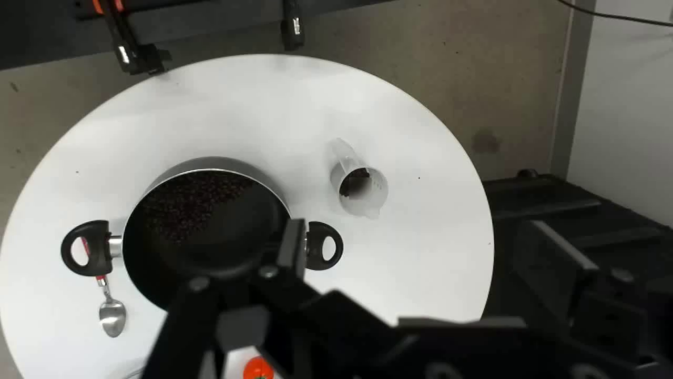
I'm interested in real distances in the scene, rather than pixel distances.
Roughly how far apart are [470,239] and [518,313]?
1.102 ft

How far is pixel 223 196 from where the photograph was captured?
645mm

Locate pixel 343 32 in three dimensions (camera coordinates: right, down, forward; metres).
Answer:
(0.028, -0.544, 1.340)

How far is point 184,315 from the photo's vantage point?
95 millimetres

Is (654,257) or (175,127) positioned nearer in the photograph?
(175,127)

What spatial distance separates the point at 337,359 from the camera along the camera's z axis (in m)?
0.08

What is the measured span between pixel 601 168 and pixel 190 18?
1490 millimetres

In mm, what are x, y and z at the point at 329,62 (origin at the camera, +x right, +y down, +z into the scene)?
(-9, -198, 602)

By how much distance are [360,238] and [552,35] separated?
129.9 centimetres

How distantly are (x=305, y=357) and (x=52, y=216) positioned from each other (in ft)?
2.18

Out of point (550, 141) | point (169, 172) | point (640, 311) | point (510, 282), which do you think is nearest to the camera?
point (640, 311)

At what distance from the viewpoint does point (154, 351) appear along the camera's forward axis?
0.275ft

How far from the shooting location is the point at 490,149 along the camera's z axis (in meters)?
1.61

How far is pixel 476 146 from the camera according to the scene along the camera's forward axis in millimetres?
1592

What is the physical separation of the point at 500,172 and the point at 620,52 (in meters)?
0.58

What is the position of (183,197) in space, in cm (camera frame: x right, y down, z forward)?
(-24.9, 1.3, 63.0)

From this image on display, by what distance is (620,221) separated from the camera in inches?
46.72

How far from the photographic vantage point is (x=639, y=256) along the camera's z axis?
3.352 ft

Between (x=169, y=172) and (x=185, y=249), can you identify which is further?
(x=185, y=249)

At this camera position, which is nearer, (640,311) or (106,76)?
(640,311)

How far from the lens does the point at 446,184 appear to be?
28.96 inches

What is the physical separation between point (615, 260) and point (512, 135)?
0.73 m

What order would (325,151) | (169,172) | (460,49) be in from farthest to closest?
(460,49), (325,151), (169,172)
